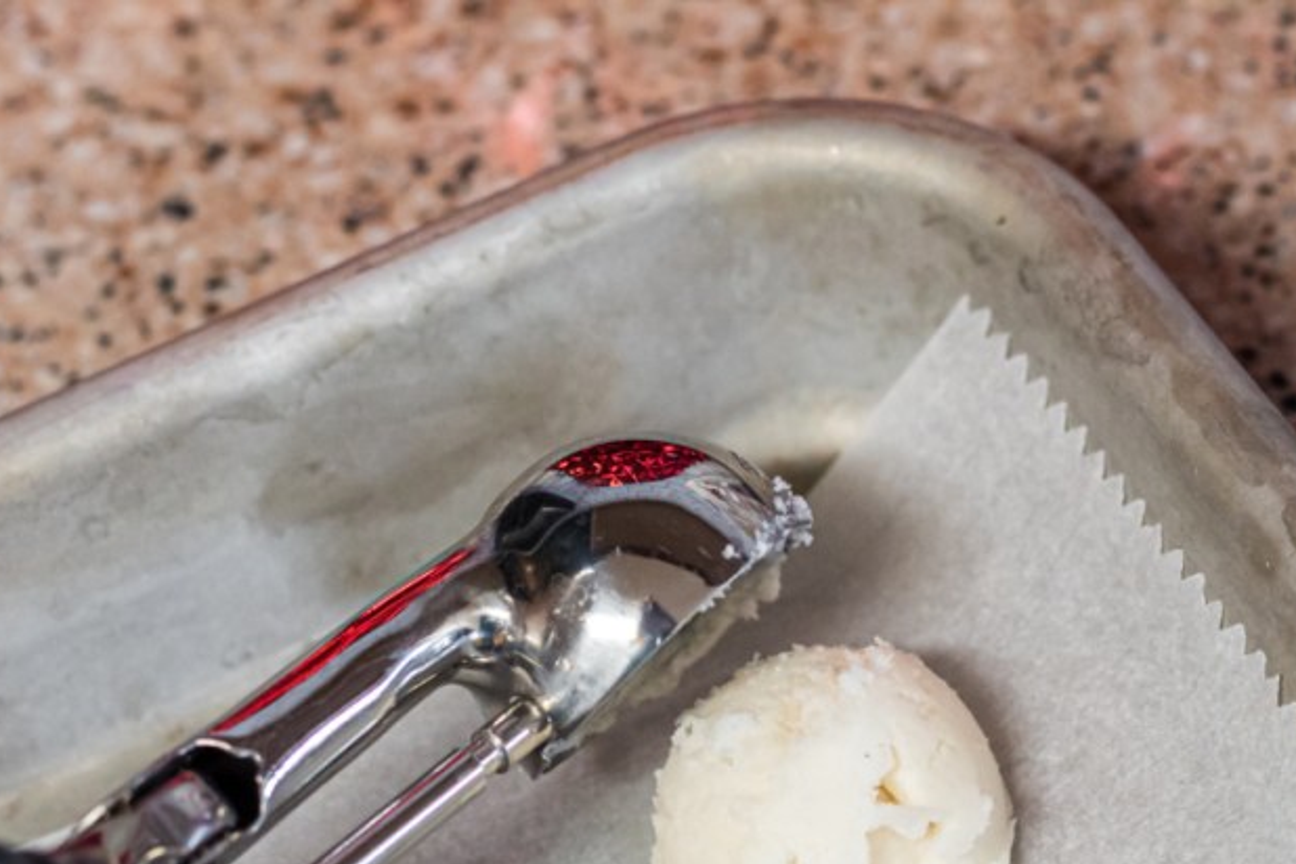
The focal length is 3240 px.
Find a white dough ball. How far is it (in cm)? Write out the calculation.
Pixel: (827, 810)
Opposite edges: (651, 854), (999, 768)
Size in the image = √((999 - 651)² + (854 - 768)²) = 358 px
Actual size ≈ 3.9 cm
Depth = focal length × actual size / size in the image = 3240 × 3.9 / 358 = 35.3 cm
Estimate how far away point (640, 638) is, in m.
0.350
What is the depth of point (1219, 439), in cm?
35.4
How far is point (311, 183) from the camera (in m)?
0.440
